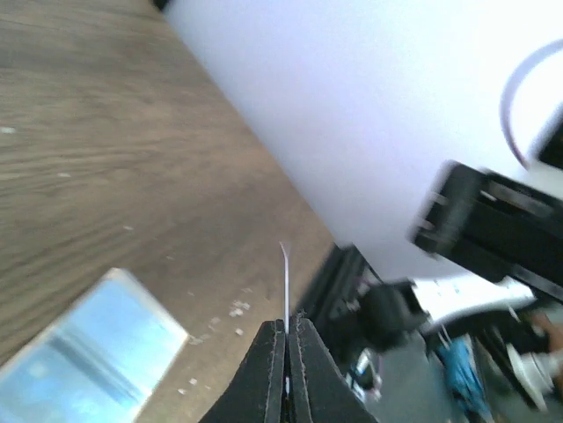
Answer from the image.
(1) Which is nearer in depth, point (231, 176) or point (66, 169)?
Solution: Point (66, 169).
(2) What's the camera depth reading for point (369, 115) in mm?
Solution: 720 mm.
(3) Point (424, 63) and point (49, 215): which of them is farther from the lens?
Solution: Point (424, 63).
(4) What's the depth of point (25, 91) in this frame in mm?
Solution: 390 mm.
